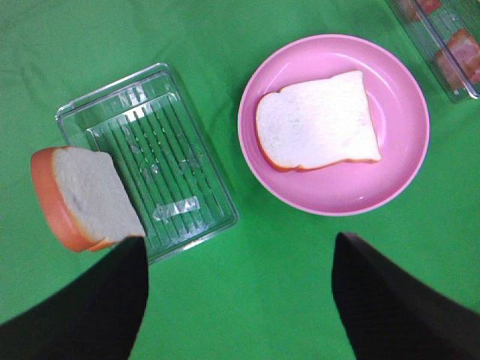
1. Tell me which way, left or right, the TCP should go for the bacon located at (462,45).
right
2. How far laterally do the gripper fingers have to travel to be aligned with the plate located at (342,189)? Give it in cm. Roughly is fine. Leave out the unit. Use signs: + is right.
12
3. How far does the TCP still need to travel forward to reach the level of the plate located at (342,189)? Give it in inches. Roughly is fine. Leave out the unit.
11
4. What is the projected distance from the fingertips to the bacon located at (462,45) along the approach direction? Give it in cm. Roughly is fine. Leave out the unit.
29
